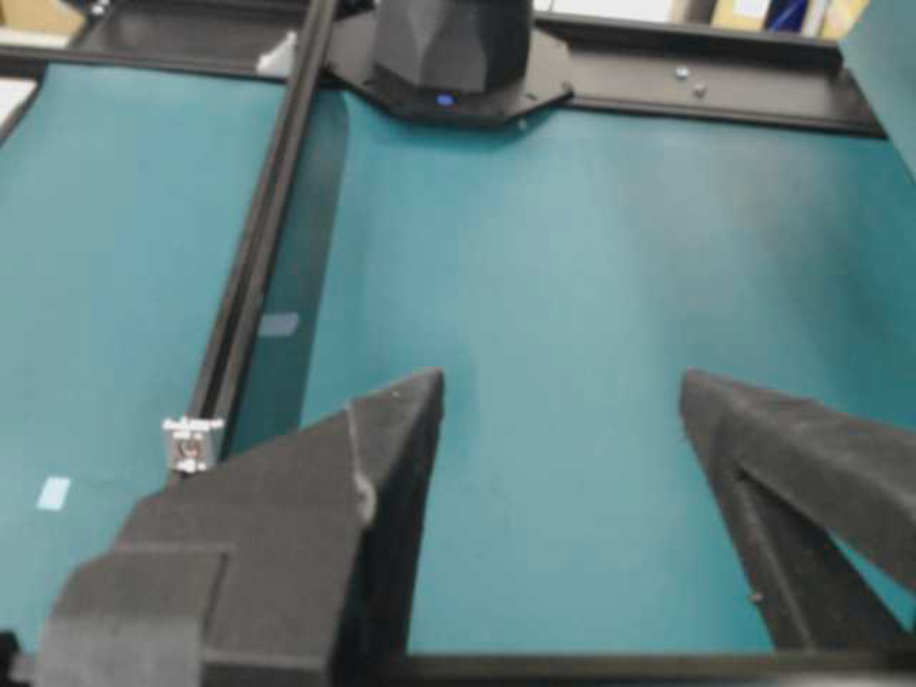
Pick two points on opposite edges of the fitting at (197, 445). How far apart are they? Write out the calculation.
Physical span: about 2.2 cm
Endpoints: (166, 445), (219, 445)
Apparent span = 219 - 166 = 53 px
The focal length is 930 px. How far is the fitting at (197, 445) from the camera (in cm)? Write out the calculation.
Distance = focal length * physical span / apparent span = 930 * 2.2 / 53 = 38.6 cm
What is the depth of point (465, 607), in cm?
40.8
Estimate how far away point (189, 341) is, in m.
0.516
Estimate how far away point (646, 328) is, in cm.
56.4
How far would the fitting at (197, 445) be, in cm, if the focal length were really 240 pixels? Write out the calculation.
Distance = focal length * physical span / apparent span = 240 * 2.2 / 53 = 10.0 cm
